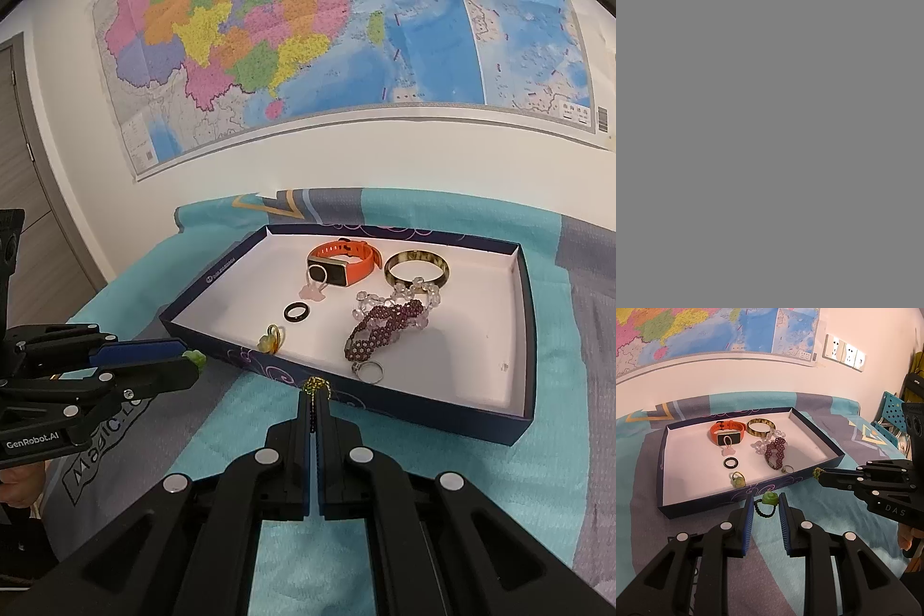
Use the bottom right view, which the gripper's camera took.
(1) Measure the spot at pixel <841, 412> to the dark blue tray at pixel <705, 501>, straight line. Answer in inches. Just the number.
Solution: 22.7
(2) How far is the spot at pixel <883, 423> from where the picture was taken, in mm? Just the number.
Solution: 699
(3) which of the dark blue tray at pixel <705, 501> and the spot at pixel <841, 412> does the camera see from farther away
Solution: spot at pixel <841, 412>
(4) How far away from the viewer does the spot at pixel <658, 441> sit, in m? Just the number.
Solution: 0.232
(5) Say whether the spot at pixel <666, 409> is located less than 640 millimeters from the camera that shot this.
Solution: Yes.
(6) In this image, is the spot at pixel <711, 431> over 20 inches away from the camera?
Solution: No.
